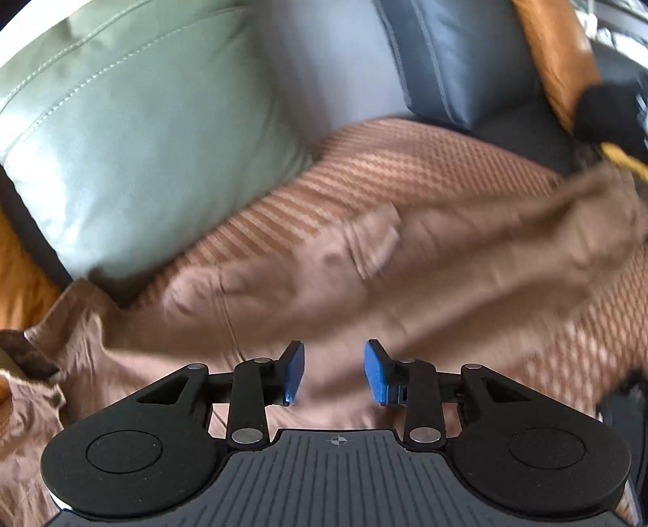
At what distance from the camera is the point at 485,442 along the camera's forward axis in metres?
0.053

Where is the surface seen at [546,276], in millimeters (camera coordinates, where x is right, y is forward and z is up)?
(208, 247, -1)

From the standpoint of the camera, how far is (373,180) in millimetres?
385

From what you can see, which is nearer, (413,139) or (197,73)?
(197,73)

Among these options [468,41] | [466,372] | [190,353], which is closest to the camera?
[466,372]

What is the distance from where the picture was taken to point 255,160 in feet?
1.201

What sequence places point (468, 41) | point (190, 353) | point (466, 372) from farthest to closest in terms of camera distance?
1. point (468, 41)
2. point (190, 353)
3. point (466, 372)

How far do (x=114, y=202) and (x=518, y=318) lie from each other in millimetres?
445

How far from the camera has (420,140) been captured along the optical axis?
446 mm

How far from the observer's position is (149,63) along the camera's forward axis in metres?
0.231

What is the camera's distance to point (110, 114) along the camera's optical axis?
234mm

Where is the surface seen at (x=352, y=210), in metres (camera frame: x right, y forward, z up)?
(0.019, 0.351, 0.077)

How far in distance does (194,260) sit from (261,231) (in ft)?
0.316

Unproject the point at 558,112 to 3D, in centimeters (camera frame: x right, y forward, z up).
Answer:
(45.7, 43.0, 33.7)

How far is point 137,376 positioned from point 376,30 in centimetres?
67.8

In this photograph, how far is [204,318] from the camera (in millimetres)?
265

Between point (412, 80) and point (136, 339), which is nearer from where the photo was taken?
point (136, 339)

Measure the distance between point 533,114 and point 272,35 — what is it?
0.530 metres

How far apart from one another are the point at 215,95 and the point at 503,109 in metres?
0.530

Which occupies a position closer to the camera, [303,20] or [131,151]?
[131,151]

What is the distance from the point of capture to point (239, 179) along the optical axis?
1.196 ft

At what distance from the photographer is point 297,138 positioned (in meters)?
0.407

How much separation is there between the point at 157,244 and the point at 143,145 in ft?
0.410
